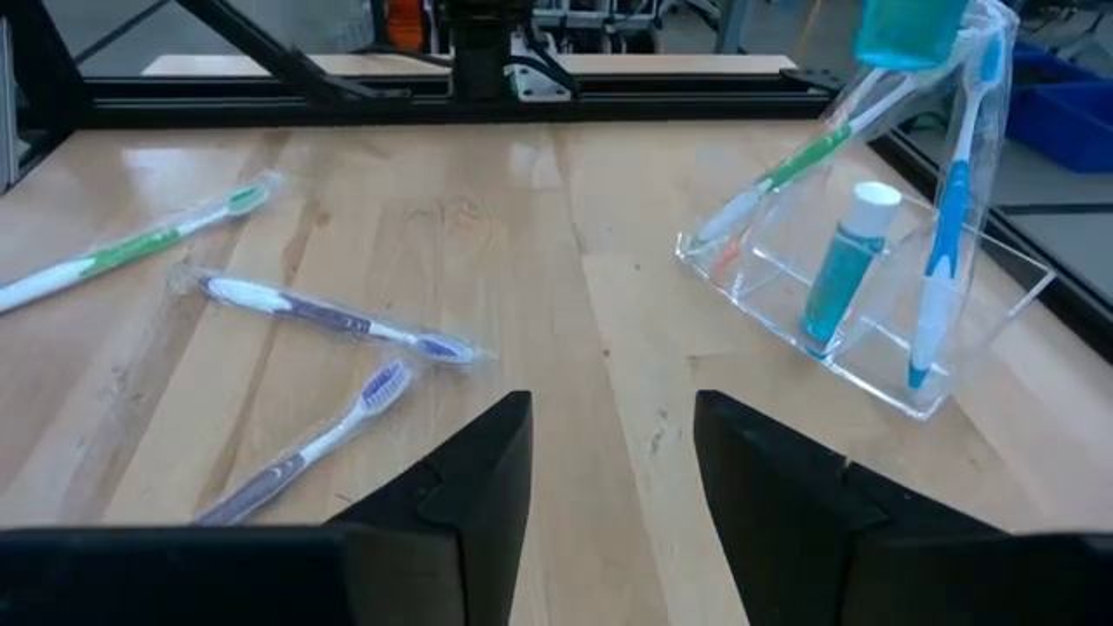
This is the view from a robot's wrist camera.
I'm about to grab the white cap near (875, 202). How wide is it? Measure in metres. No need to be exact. 0.02
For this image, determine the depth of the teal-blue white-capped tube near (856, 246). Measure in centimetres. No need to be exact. 28
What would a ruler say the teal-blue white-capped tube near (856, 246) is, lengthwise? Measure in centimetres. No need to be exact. 9
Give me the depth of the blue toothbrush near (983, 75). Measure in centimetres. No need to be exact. 26
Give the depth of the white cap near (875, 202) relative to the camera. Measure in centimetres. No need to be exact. 27
